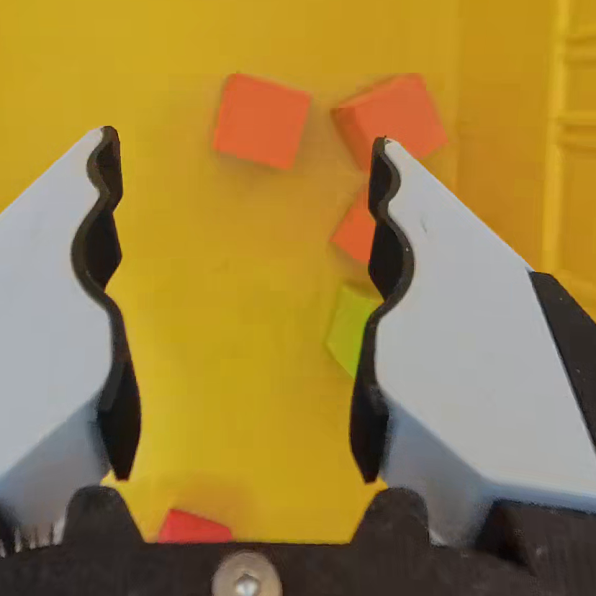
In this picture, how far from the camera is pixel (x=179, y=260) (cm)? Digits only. 20.7
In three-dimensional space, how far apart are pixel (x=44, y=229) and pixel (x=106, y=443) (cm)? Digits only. 4.2
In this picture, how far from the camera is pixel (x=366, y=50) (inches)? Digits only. 7.7
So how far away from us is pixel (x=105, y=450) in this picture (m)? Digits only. 0.072
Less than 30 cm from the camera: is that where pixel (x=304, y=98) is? yes
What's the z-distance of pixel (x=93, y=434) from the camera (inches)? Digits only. 2.8
